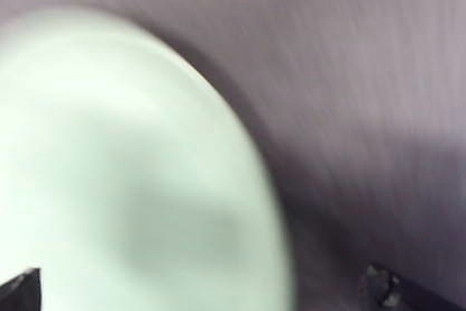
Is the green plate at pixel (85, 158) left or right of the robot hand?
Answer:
Left.
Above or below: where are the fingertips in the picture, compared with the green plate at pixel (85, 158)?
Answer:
Below.
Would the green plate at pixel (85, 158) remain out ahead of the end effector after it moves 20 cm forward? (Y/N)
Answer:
N.
